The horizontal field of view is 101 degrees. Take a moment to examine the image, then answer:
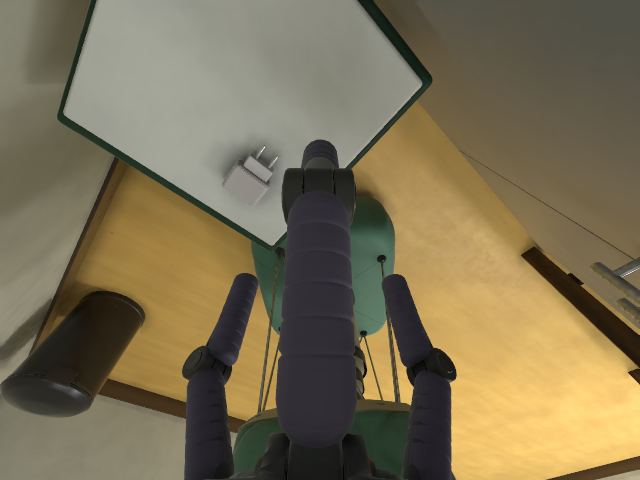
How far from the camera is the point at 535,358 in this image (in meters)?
1.443

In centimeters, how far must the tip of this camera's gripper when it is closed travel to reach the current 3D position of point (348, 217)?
7.7

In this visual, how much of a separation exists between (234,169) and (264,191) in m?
0.045

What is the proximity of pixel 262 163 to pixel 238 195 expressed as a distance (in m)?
0.053

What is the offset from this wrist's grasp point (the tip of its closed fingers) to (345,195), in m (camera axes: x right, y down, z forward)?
(0.005, -0.017, -0.075)

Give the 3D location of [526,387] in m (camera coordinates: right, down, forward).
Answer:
(1.268, 0.905, 1.623)

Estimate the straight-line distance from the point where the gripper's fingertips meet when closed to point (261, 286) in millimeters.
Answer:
736

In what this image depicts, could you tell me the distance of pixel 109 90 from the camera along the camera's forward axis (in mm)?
296

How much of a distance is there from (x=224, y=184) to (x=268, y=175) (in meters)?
0.057

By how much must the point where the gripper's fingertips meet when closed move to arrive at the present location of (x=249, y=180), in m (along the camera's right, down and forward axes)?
(-0.089, -0.083, 0.202)

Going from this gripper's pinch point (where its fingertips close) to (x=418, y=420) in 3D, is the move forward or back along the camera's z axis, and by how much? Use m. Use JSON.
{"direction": "back", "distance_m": 0.043}

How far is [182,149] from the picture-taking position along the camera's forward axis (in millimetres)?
334

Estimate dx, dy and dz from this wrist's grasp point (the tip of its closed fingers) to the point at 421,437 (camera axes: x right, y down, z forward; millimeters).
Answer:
(32, 55, -49)

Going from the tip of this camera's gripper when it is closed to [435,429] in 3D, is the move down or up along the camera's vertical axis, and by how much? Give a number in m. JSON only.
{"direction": "down", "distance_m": 0.054}

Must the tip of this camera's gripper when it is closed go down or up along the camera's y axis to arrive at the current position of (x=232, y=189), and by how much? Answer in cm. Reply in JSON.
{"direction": "up", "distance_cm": 7.3}

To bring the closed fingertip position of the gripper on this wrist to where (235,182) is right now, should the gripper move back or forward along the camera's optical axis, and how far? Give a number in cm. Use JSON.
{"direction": "forward", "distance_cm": 20.3}

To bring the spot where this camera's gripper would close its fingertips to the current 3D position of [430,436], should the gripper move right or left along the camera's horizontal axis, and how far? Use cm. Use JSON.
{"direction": "right", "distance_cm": 3.5}

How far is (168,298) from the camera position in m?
1.114

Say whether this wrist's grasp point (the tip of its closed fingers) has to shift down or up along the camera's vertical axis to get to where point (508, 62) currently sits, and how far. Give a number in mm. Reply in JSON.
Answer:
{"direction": "up", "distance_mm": 150}

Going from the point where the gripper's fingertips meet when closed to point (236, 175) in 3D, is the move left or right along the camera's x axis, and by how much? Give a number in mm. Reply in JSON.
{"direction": "left", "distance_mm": 104}
